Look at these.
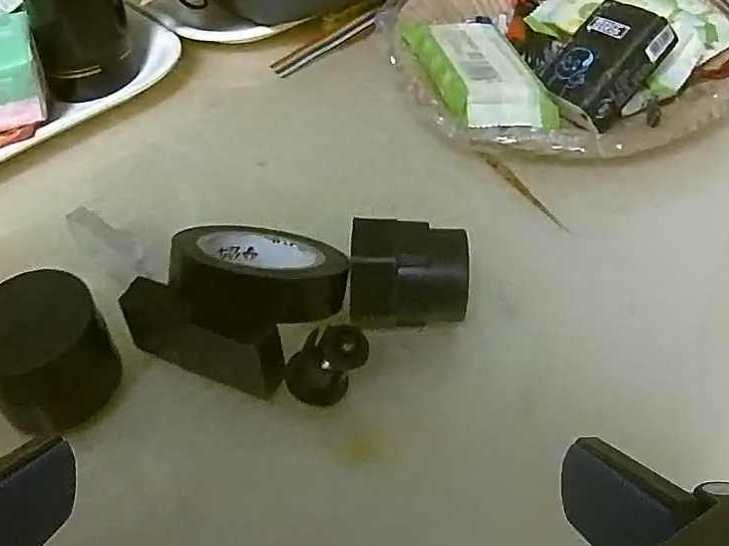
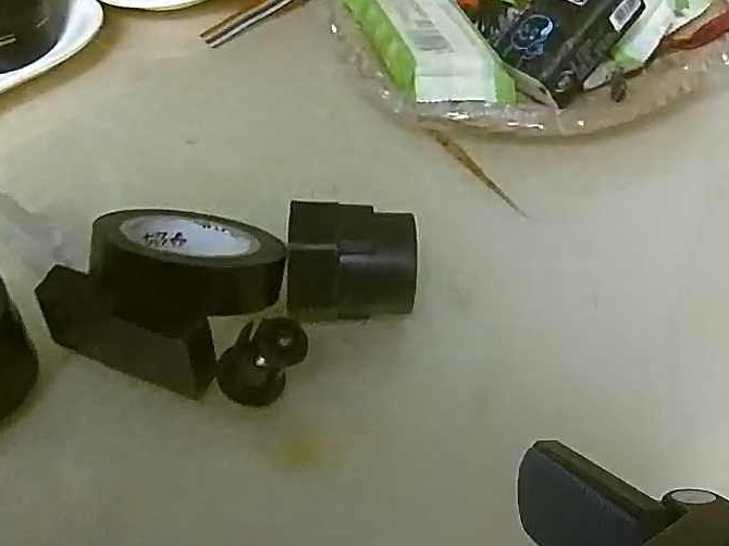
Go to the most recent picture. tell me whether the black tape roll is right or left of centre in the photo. left
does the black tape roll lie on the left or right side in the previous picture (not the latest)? left
